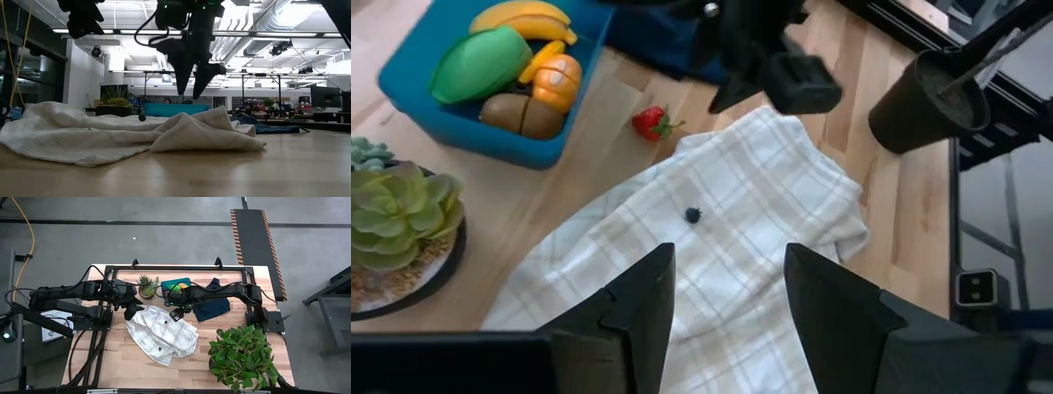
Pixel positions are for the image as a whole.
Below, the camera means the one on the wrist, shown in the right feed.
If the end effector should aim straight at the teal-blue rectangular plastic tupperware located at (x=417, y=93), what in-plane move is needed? left by 23.4cm / up by 4.0cm
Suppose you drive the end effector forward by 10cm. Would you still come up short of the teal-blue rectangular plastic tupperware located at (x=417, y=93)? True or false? true
